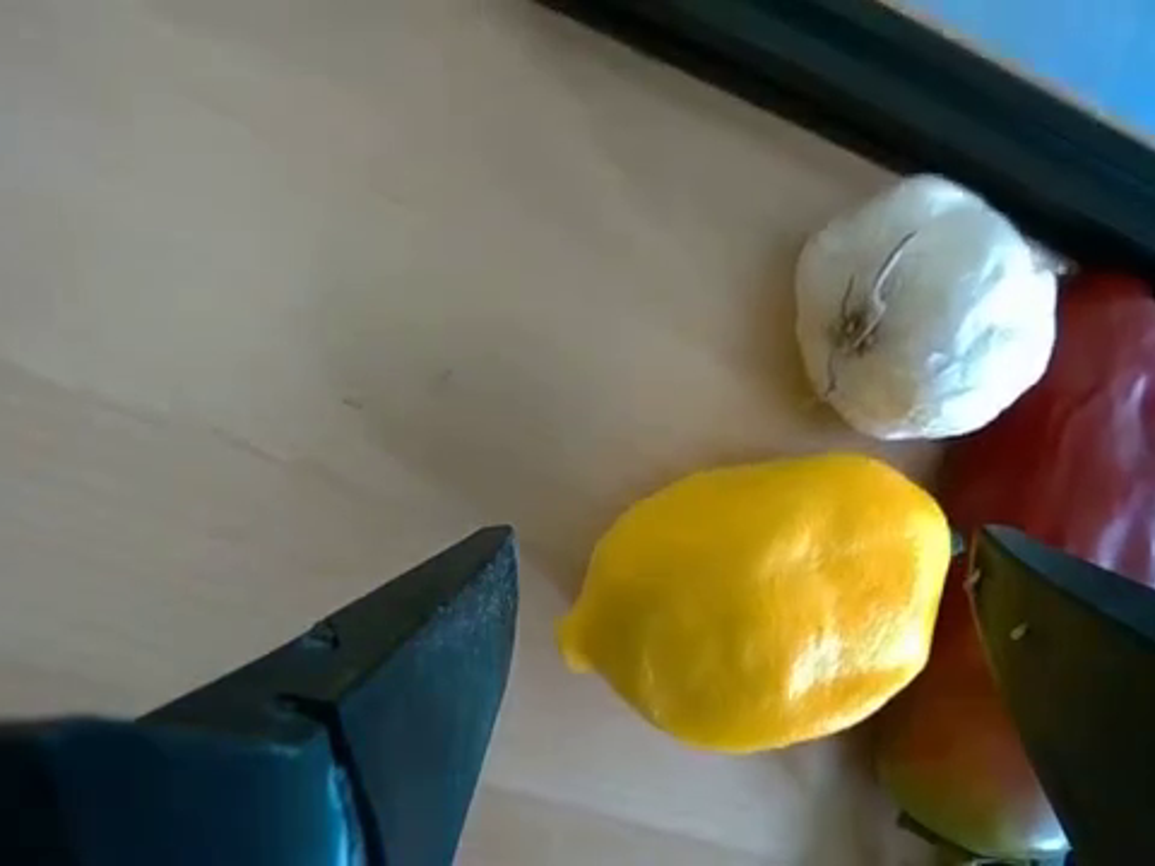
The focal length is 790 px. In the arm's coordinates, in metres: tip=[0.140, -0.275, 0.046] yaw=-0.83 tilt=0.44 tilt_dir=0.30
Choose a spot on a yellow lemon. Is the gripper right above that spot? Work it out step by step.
Yellow lemon: pixel (751, 617)
Where the gripper would land: (723, 551)
Error right in the image ≈ 0.003 m
Error up in the image ≈ -0.010 m
Image right, in the arm's axes = (cos(yaw), sin(yaw)) = (cos(-0.83), sin(-0.83)) = (0.675, -0.738)
Image up, in the arm's axes = (-sin(yaw), cos(yaw)) = (0.738, 0.675)
Move = error right * image right + error up * image up = 0.003 * (0.675, -0.738) + (-0.010) * (0.738, 0.675) = (-0.005, -0.009) m
Goal = tip + move = (0.140, -0.275) + (-0.005, -0.009) = (0.135, -0.284) m
Distance to move = sqrt((-0.005)^2 + (-0.009)^2) = 0.010 m
Lined up (within 0.02 m)? 0.010 < 0.02, so yes
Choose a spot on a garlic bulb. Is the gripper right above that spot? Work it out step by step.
Garlic bulb: pixel (927, 289)
Where the gripper would land: (723, 551)
Error right in the image ≈ 0.035 m
Error up in the image ≈ 0.043 m
Image right, in the arm's axes = (cos(yaw), sin(yaw)) = (cos(-0.83), sin(-0.83)) = (0.675, -0.738)
Image up, in the arm's axes = (-sin(yaw), cos(yaw)) = (0.738, 0.675)
Move = error right * image right + error up * image up = 0.035 * (0.675, -0.738) + 0.043 * (0.738, 0.675) = (0.055, 0.003) m
Goal = tip + move = (0.140, -0.275) + (0.055, 0.003) = (0.195, -0.272) m
Distance to move = sqrt(0.055^2 + 0.003^2) = 0.055 m
Lined up (within 0.02 m)? 0.055 >= 0.02, so no
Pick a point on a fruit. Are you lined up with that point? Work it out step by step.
Fruit: pixel (1067, 472)
Where the gripper would land: (723, 551)
Error right in the image ≈ 0.070 m
Error up in the image ≈ 0.012 m
Image right, in the arm's axes = (cos(yaw), sin(yaw)) = (cos(-0.83), sin(-0.83)) = (0.675, -0.738)
Image up, in the arm's axes = (-sin(yaw), cos(yaw)) = (0.738, 0.675)
Move = error right * image right + error up * image up = 0.070 * (0.675, -0.738) + 0.012 * (0.738, 0.675) = (0.056, -0.044) m
Goal = tip + move = (0.140, -0.275) + (0.056, -0.044) = (0.196, -0.319) m
Distance to move = sqrt(0.056^2 + (-0.044)^2) = 0.071 m
Lined up (within 0.02 m)? 0.071 >= 0.02, so no
